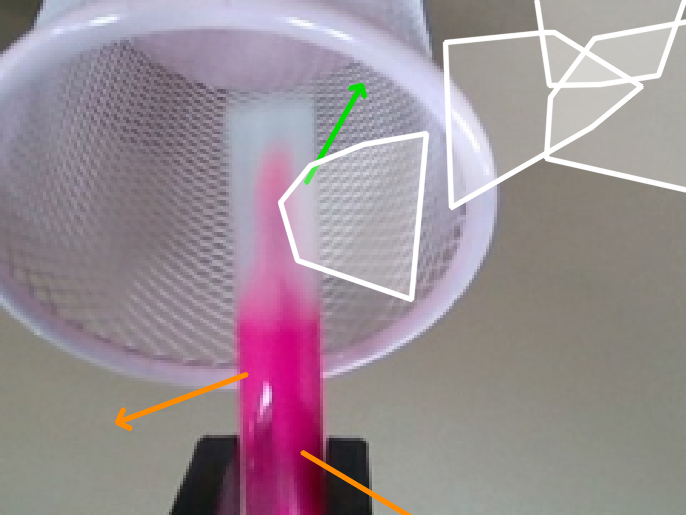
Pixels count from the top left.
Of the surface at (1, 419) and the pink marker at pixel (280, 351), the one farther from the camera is the surface at (1, 419).
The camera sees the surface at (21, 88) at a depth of 12.6 cm.
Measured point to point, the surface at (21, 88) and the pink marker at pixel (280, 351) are 5.8 cm apart.
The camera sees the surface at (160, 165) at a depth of 20.6 cm.
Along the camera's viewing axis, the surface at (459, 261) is 15.7 cm out.
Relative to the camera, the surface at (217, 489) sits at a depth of 14.5 cm.
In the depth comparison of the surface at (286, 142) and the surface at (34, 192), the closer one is the surface at (286, 142).
